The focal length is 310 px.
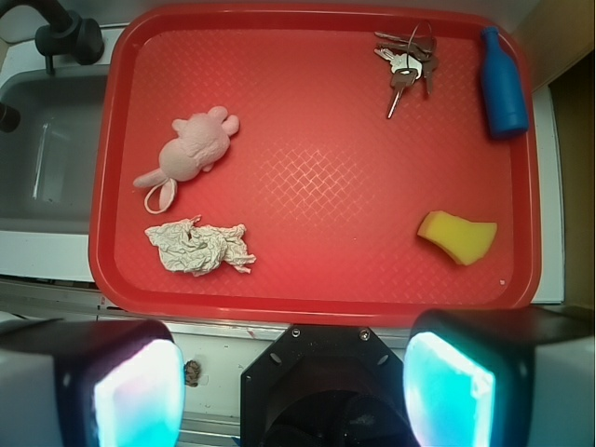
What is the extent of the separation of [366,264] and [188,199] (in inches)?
7.01

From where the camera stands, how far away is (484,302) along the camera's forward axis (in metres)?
0.28

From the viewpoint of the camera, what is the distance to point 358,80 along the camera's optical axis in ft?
1.00

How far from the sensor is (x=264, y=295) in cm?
28.2

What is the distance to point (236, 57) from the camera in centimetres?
30.9

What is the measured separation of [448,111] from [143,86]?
312mm

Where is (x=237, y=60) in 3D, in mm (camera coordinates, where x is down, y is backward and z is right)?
(-171, -309, -46)

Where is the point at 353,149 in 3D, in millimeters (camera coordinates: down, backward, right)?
(-76, -297, 68)

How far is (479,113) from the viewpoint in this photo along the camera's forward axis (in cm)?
29.8

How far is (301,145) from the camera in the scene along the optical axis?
298mm

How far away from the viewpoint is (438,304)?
27.8 cm

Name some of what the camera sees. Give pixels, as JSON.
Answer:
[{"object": "tray", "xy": [308, 299]}, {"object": "keys", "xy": [408, 62]}, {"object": "bottle", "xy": [502, 82]}]

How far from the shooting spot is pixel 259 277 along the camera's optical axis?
28.4 cm

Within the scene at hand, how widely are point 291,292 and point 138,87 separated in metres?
0.26

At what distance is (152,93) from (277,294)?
23.9 centimetres
